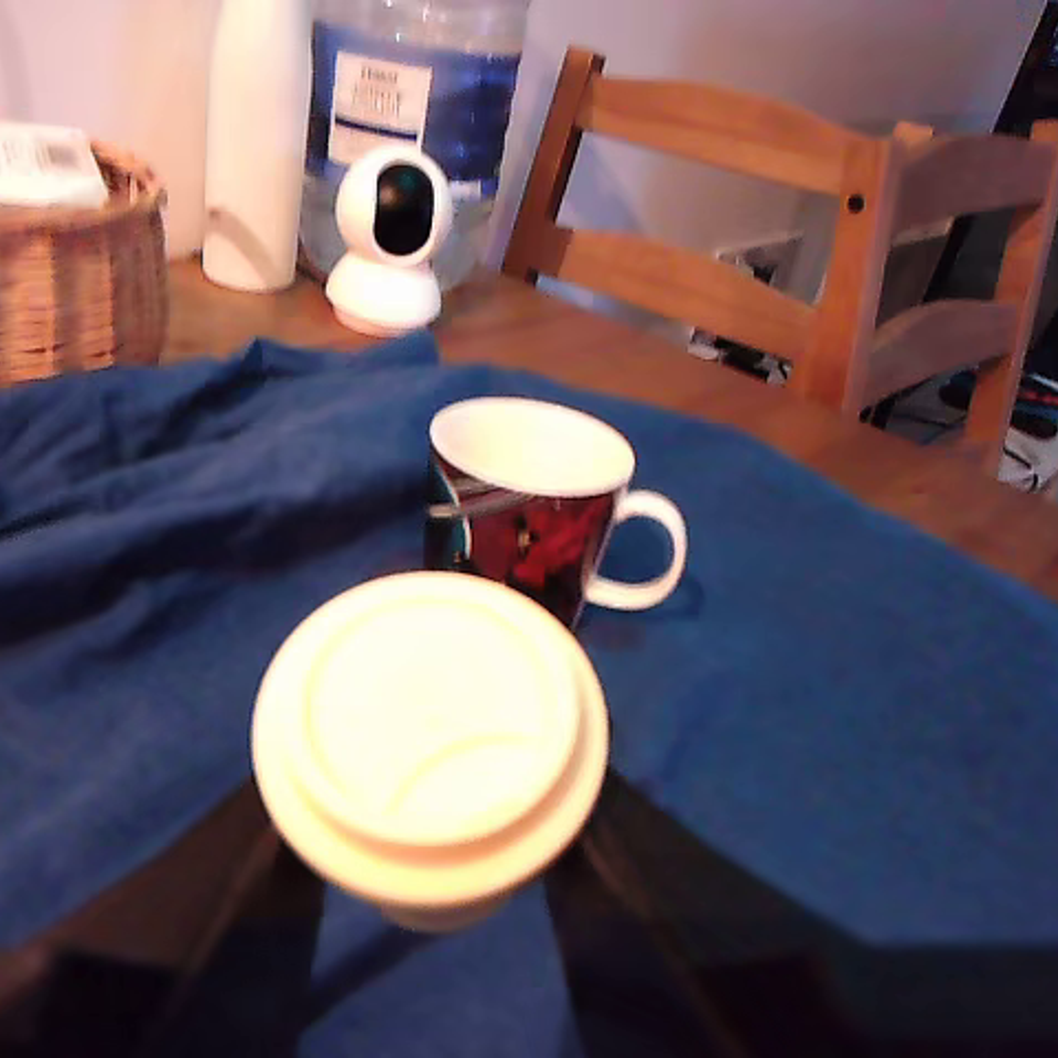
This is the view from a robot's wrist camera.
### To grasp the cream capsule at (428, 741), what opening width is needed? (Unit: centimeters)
About 3.4 centimeters.

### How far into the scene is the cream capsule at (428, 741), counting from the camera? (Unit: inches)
Somewhere near 3.7 inches.

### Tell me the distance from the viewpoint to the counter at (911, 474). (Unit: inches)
It's about 23.9 inches away.

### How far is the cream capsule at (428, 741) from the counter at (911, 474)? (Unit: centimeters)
They're about 60.5 centimeters apart.

